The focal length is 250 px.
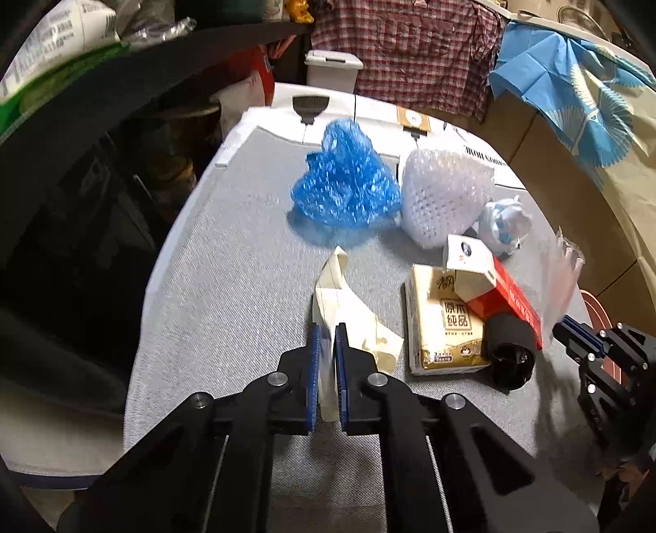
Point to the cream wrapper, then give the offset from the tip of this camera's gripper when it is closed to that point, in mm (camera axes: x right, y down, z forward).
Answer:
(349, 312), offset (11, -10, 5)

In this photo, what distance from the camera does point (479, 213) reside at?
0.573 ft

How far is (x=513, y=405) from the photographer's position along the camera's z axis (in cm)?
13.7

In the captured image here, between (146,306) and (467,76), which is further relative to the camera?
(467,76)

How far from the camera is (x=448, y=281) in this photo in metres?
0.159

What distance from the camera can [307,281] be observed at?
176 millimetres

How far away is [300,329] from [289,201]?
0.116m

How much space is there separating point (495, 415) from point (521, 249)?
0.196 metres

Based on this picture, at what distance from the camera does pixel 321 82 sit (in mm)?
688

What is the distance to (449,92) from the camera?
32.09 inches

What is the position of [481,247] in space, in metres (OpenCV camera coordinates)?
(0.101, -0.013, 0.144)

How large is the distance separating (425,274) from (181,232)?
0.188 metres

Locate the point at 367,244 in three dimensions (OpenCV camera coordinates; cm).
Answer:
(3.2, -1.8, 20.4)

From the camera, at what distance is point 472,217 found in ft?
0.575

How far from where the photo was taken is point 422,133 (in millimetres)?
334

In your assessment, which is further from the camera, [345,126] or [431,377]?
[345,126]

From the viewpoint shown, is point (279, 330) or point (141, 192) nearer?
point (279, 330)

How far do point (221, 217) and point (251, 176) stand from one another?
0.059 m
